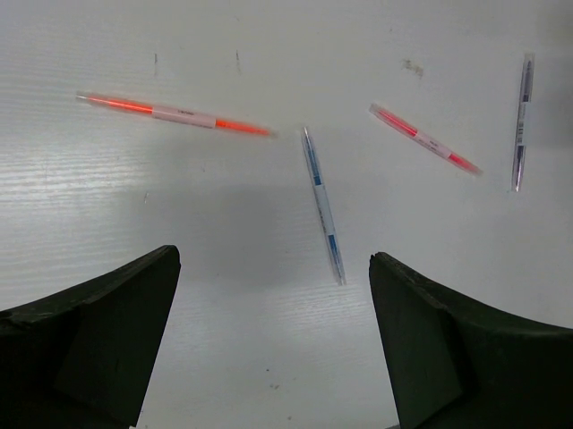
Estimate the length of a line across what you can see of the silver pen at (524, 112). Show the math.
Actual span ≈ 15.6 cm
Edge pixels: (516, 191), (530, 53)
Span in pixels = sqrt((530 - 516)^2 + (191 - 53)^2) = 139 px
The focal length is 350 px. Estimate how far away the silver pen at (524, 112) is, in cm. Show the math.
Depth = focal length * actual span / span in pixels = 350 * 15.6 / 139 = 39.3 cm
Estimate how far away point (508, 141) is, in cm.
39.5
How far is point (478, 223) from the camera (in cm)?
39.5
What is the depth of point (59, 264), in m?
0.261
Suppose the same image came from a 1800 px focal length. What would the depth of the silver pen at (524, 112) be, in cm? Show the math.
Depth = focal length * actual span / span in pixels = 1800 * 15.6 / 139 = 202.0 cm
